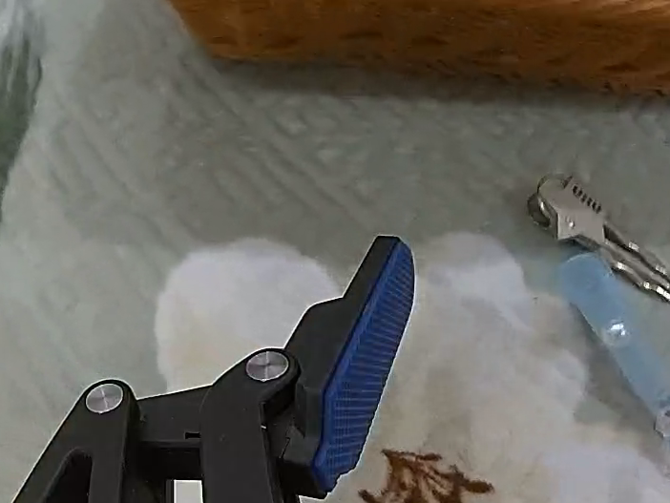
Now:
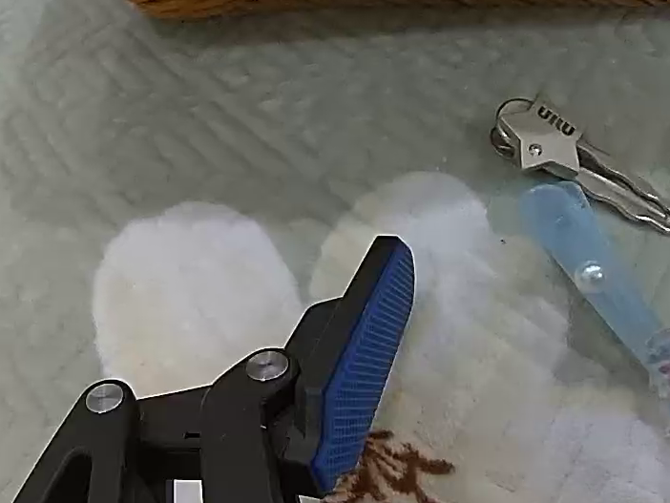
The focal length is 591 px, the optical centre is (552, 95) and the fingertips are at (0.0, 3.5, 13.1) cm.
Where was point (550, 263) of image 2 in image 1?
[577, 321]
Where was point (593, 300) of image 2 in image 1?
[615, 353]
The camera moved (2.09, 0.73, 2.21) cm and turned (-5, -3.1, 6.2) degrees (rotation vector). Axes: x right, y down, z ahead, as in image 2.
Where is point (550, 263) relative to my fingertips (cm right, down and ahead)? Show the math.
Same point in image 1: (577, 321)
Lens distortion: small
Corrected for the turn = (577, 321) rotated by (5, 3.1, -6.2) degrees = (629, 259)
Shift in x = 629 - 550 = 79 px
Pixels from centre = 629 - 552 = 77 px
Depth = (focal length * move right - pixels from centre * move ahead) / shift = (591 * 2.09 - 77 * 2.21) / 79 = (1235.19 - 170.17) / 79 = 1065.02 / 79 = 13.5 cm
Right of the camera = (x - centre x) * depth / focal length = (550 - 552) * 13.5 / 591 = 0.0 cm
Down from the camera = (y - centre y) * depth / focal length = (263 - 95) * 13.5 / 591 = 3.8 cm
From the fingertips = (right, down, depth) - fingertips = (0.0, 3.8, 13.5) - (0.0, 3.5, 13.1) = (0.0, 0.3, 0.4) cm
Between the fingers? yes
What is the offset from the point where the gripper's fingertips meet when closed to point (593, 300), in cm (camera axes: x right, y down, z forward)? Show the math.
Same point in image 1: (615, 353)
Lens distortion: too large to triangulate
Estimated depth ≈ 12.2 cm
Right of the camera ≈ 0.9 cm
Down from the camera ≈ 4.4 cm
From the fingertips = (right, down, depth) - fingertips = (0.9, 4.4, 12.2) - (0.0, 3.5, 13.1) = (0.9, 0.9, -0.9) cm
Between the fingers? yes
